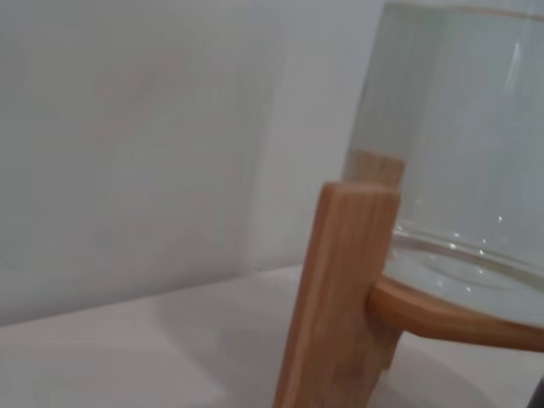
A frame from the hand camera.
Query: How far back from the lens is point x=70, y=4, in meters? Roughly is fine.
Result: The depth is 0.32 m.
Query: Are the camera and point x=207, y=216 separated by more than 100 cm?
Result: nope
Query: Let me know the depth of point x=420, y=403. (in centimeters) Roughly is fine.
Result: Roughly 36 cm.
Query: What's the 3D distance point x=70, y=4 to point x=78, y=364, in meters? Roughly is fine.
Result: The distance is about 0.20 m.
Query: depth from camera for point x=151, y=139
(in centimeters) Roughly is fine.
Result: Maybe 39 cm.
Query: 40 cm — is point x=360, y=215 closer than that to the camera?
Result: yep
